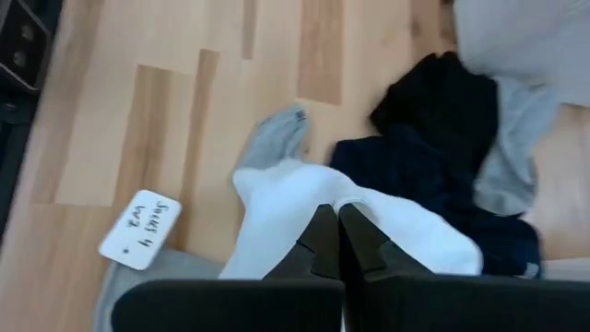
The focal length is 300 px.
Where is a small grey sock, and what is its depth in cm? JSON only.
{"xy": [275, 143], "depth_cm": 24.5}
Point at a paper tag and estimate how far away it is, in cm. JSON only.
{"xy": [132, 243], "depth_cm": 19.5}
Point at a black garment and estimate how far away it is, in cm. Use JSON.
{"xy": [392, 164], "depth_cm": 25.1}
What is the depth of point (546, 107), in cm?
29.6
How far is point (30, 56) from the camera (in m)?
0.183
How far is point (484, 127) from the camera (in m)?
0.297
